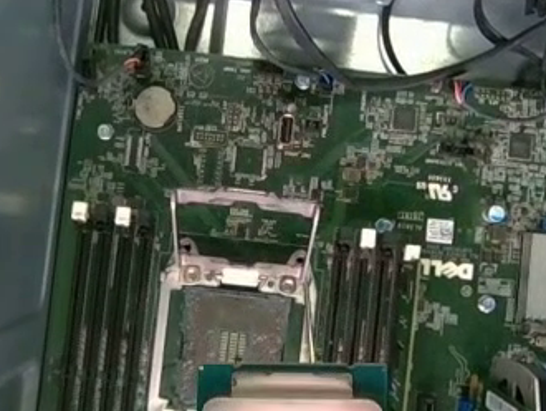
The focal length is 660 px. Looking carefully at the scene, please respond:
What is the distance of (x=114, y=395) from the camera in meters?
0.317

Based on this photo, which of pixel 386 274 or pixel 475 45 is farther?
pixel 475 45

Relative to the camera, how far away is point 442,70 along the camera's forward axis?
316 millimetres

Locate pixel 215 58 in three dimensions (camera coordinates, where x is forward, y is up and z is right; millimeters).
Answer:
(324, 73, -28)

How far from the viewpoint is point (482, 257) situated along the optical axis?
0.324m

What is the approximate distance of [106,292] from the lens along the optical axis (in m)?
0.317

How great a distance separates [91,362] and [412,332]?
156 mm

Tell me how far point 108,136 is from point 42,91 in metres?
0.048

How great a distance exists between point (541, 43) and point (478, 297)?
5.07 inches

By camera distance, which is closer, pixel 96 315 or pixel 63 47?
pixel 63 47

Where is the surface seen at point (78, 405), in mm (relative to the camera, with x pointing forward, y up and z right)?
(314, -96, -93)

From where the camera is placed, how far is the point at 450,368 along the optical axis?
1.059 ft

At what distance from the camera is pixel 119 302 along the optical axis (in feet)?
1.041

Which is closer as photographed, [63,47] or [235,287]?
[63,47]

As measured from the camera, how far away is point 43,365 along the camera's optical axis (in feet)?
1.048

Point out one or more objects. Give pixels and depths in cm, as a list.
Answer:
- dark socket (232, 325): 31.8 cm

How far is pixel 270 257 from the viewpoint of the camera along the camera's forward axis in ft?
1.056
